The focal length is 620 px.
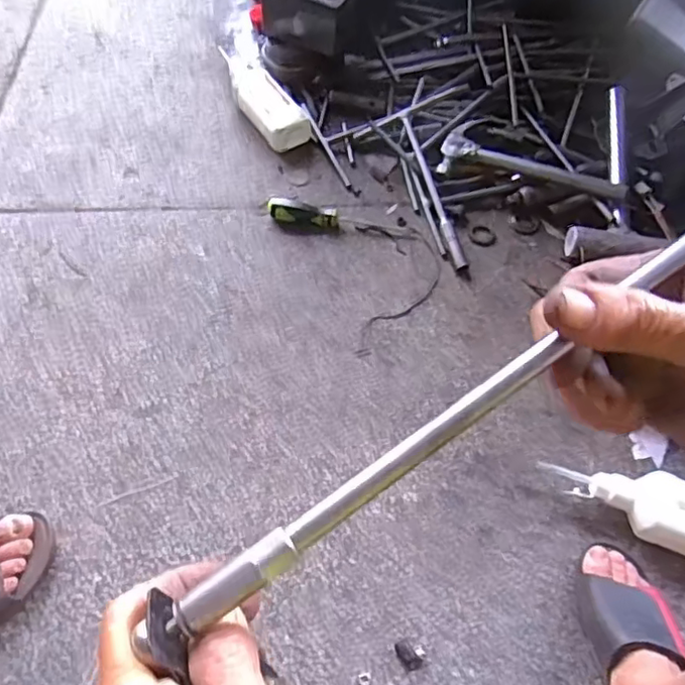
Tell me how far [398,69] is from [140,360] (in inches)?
28.56

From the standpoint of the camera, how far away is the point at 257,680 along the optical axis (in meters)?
0.201

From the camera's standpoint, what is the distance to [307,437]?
30.91 inches

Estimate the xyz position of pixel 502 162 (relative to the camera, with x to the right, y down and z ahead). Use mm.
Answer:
(260, -292, 1003)

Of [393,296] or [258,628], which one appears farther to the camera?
[393,296]

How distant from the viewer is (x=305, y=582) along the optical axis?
69.2 cm

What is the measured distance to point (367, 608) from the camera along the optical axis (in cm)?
68.3

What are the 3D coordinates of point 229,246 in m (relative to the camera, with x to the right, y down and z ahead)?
(-0.175, -0.148, 0.945)

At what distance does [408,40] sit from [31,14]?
805 mm

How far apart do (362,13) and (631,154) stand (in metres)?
0.574

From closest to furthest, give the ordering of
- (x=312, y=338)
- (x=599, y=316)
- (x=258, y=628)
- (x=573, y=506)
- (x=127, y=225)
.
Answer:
(x=599, y=316)
(x=258, y=628)
(x=573, y=506)
(x=312, y=338)
(x=127, y=225)

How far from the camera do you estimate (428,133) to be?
104.4cm

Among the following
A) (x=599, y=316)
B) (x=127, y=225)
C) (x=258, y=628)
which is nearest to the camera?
(x=599, y=316)

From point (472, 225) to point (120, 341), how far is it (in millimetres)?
573

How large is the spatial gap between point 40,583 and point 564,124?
1.092 metres

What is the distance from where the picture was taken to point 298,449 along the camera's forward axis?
0.775 meters

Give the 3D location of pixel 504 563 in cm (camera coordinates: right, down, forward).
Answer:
(18.3, 24.9, 71.6)

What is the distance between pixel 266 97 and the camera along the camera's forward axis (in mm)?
1040

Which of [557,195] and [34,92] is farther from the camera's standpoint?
[34,92]

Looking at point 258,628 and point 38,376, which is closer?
point 258,628

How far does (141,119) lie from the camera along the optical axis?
109.5 centimetres

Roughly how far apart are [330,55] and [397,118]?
0.658 ft

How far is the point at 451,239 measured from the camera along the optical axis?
0.947m
